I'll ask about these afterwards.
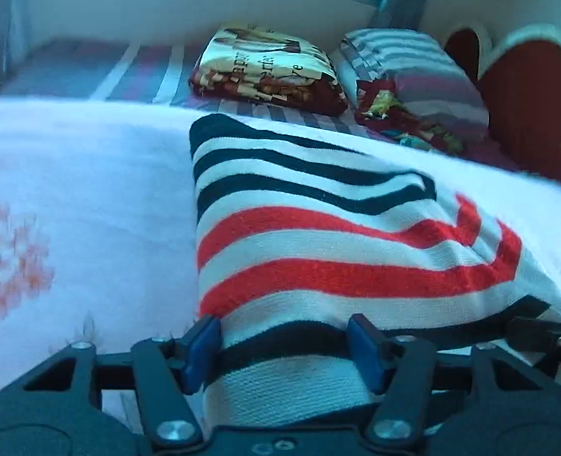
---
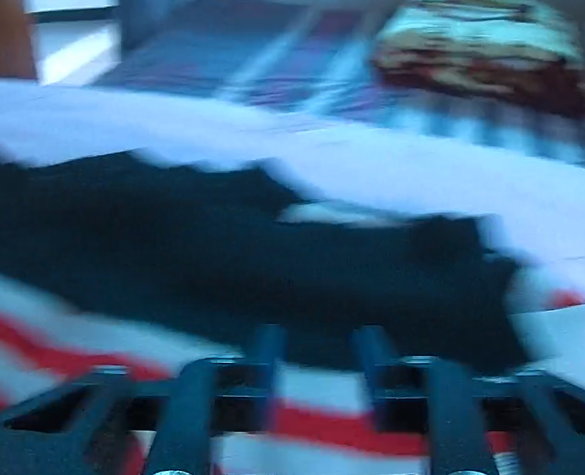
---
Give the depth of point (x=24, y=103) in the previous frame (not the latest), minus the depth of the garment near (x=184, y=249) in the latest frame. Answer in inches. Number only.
3.1
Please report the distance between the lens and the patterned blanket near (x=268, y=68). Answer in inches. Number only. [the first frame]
40.9
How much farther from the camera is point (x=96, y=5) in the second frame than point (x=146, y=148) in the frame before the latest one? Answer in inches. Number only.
109.5
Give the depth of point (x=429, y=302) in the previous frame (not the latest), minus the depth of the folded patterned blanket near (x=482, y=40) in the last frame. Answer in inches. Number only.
-30.3
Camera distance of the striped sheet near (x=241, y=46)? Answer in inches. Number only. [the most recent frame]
49.2
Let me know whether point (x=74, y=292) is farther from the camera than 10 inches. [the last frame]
no
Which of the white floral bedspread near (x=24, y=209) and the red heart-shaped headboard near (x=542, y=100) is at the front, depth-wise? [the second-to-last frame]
white floral bedspread
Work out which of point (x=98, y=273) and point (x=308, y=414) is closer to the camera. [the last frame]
point (x=308, y=414)
